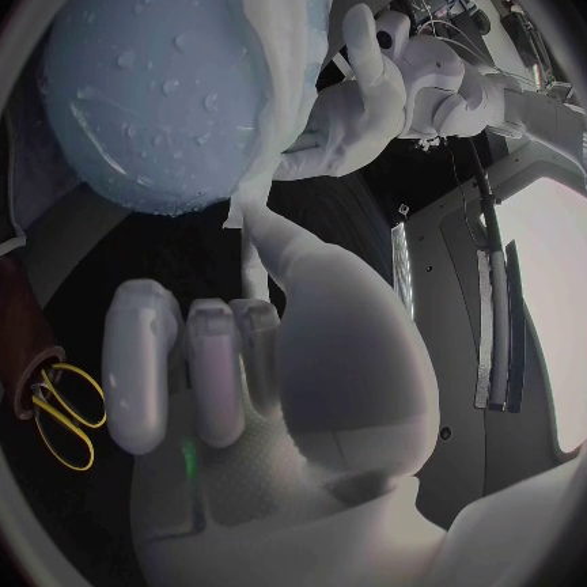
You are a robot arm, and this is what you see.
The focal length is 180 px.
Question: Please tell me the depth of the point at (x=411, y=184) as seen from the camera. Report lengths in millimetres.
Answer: 2250 mm

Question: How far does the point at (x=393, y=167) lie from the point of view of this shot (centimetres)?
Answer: 221.4 cm

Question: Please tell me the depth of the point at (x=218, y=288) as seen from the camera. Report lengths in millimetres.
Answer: 633 mm

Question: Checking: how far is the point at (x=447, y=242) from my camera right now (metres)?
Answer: 1.726 m

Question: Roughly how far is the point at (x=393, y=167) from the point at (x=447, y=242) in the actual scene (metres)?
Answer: 1.178 m

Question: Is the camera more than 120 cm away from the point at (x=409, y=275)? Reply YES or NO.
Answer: YES

